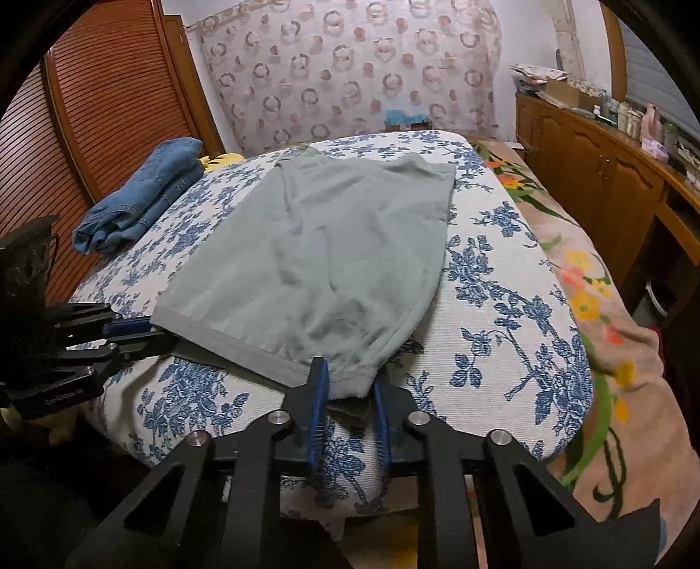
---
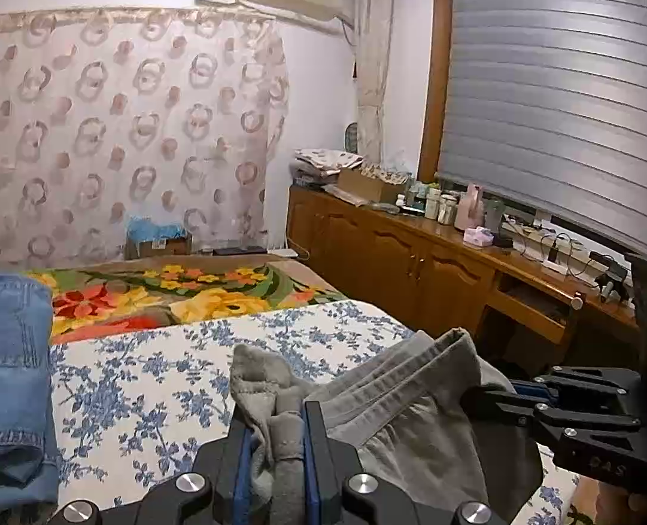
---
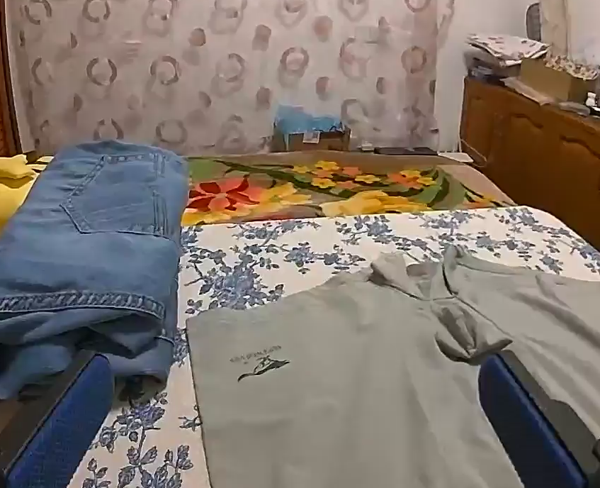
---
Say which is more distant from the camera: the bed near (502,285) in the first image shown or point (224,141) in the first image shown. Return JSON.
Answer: {"answer": "point (224,141) in the first image shown"}
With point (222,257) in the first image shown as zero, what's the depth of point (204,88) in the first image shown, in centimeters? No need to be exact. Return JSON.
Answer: {"answer_cm": 132}
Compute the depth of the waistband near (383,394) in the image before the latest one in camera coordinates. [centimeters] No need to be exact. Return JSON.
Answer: {"answer_cm": 14}
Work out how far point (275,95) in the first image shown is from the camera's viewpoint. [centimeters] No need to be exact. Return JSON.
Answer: {"answer_cm": 161}
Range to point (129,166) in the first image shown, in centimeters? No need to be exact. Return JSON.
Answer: {"answer_cm": 70}
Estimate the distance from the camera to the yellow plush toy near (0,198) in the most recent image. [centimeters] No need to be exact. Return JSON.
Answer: {"answer_cm": 82}
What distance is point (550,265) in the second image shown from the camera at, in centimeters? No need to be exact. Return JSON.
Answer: {"answer_cm": 141}
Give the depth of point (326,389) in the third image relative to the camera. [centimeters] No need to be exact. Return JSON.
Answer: {"answer_cm": 29}
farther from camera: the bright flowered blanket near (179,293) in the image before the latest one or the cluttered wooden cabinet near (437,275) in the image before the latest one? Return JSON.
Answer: {"answer": "cluttered wooden cabinet"}
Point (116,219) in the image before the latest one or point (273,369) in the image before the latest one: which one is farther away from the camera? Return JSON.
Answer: {"answer": "point (116,219) in the image before the latest one"}
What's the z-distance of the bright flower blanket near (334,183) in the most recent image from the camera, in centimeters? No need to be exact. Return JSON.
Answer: {"answer_cm": 132}
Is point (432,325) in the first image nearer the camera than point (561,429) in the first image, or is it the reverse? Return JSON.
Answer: {"answer": "point (561,429) in the first image"}
